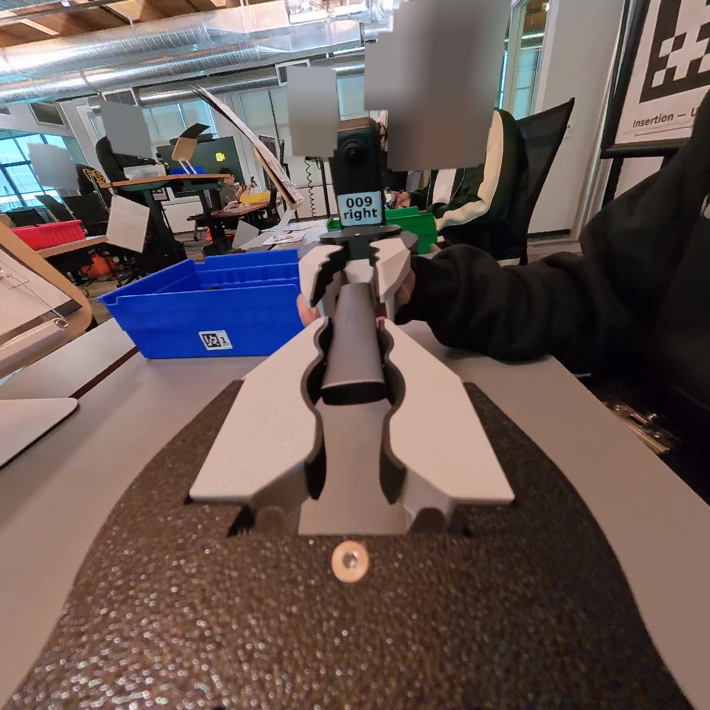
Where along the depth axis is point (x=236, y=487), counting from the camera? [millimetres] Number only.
65

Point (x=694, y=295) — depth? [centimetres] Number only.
26.0

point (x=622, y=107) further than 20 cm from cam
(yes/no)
Yes.

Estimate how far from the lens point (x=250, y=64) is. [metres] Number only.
4.812

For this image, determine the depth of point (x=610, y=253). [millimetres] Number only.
320

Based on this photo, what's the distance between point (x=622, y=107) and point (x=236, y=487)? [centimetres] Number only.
87.4

